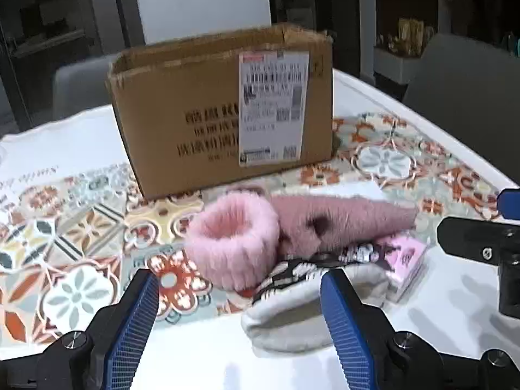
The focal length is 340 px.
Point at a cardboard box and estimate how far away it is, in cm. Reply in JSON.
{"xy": [193, 130], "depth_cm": 33.6}
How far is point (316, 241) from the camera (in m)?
0.234
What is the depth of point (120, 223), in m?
0.351
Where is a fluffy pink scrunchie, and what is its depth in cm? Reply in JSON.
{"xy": [232, 238], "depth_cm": 24.0}
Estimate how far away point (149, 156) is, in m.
0.342
